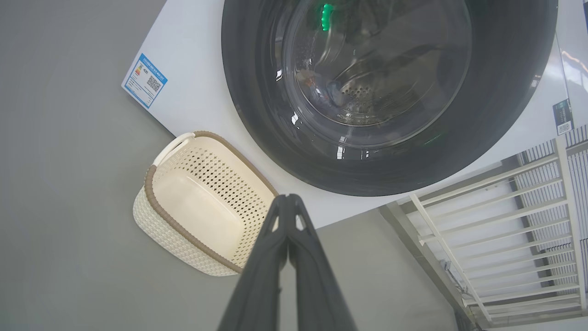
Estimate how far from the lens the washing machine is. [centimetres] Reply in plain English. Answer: In this image, the depth of the washing machine is roughly 41cm.
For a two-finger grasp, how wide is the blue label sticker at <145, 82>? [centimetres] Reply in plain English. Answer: The estimated width of the blue label sticker at <145, 82> is 7cm.
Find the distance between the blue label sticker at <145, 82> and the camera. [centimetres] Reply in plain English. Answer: The distance between the lens and the blue label sticker at <145, 82> is 47cm.
